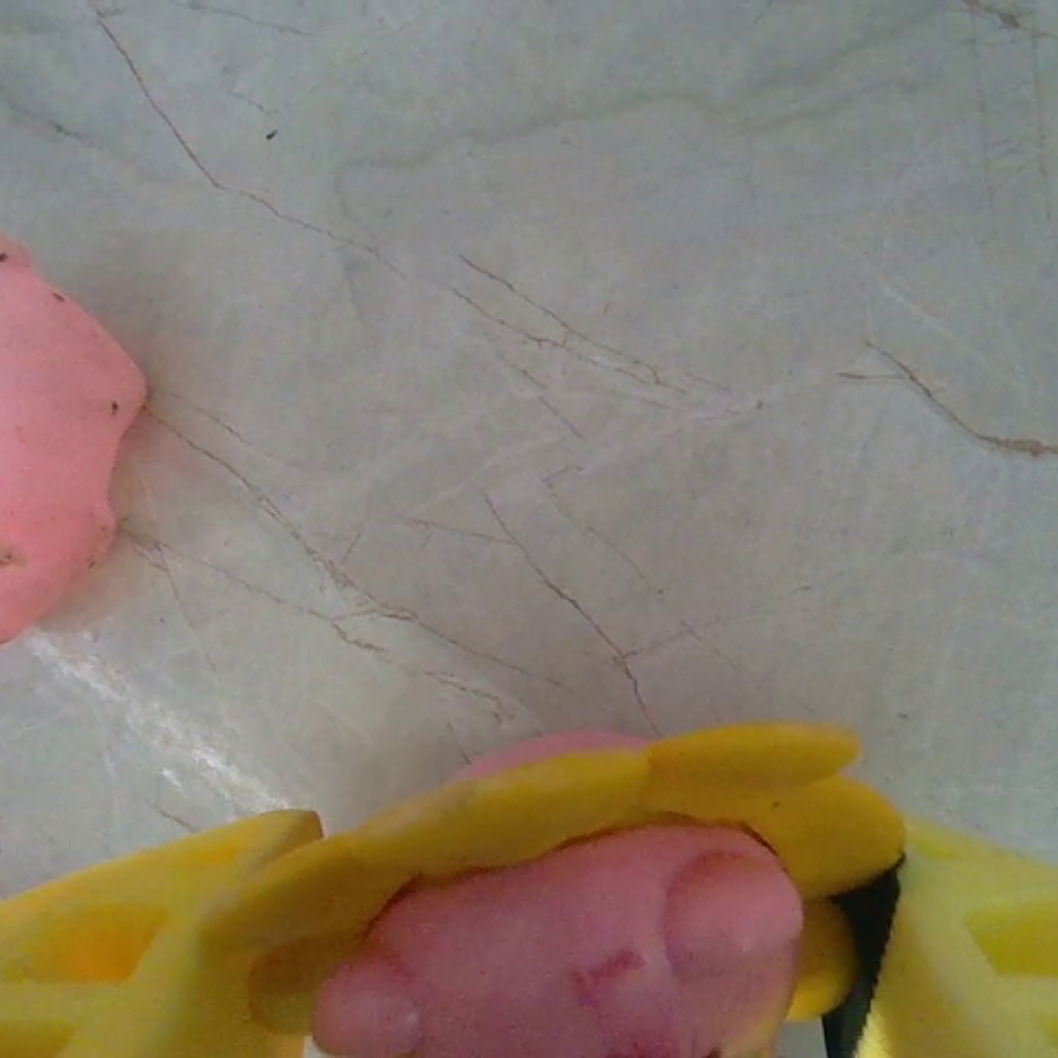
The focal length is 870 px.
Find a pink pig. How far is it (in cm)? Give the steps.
Location: (594, 959)
Endpoints: (369, 941), (796, 941)
Span in pixels = 796 - 369 = 427 px
Physical span: about 3.2 cm
Depth = focal length * physical span / span in pixels = 870 * 3.2 / 427 = 6.5 cm
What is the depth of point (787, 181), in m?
0.11
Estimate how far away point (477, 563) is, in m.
0.11
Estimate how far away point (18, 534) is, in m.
0.10
